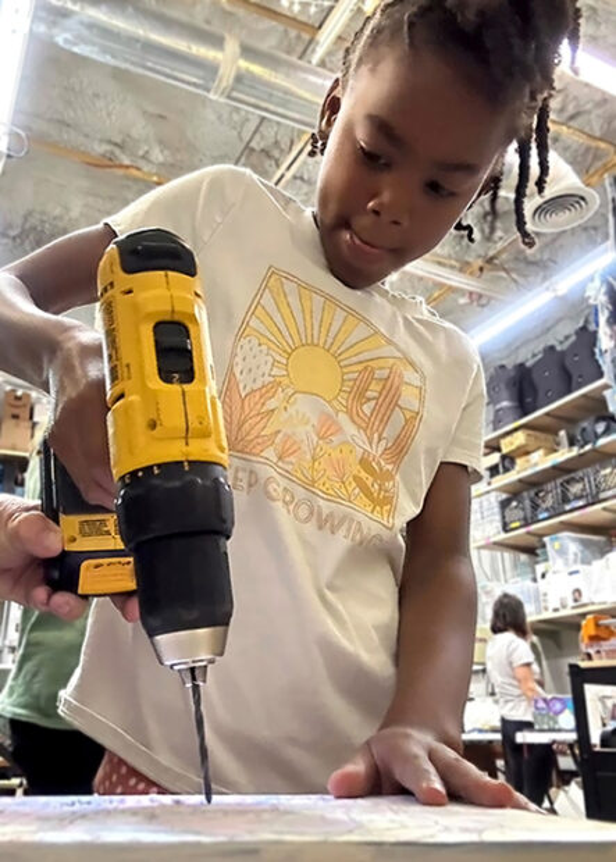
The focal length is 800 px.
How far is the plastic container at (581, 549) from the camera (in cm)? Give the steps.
Endpoints: (546, 554), (610, 545)
Real span ≈ 36.0 cm
Apparent span = √((610 - 546)² + (554 - 545)²) = 65 px
Distance from the camera = focal length × real span / apparent span = 800 × 36.0 / 65 = 443.1 cm
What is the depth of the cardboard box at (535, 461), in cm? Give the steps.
Endpoints: (514, 469), (555, 452)
Real span ≈ 26.3 cm
Apparent span = √((555 - 514)² + (469 - 452)²) = 44 px
Distance from the camera = focal length × real span / apparent span = 800 × 26.3 / 44 = 478.2 cm
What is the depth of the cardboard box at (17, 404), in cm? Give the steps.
Endpoints: (1, 405), (33, 405)
Real span ≈ 19.8 cm
Apparent span = 33 - 1 = 32 px
Distance from the camera = focal length × real span / apparent span = 800 × 19.8 / 32 = 495.0 cm
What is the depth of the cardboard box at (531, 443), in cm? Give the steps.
Endpoints: (499, 445), (555, 438)
Real span ≈ 33.8 cm
Apparent span = √((555 - 499)² + (445 - 438)²) = 56 px
Distance from the camera = focal length × real span / apparent span = 800 × 33.8 / 56 = 482.9 cm
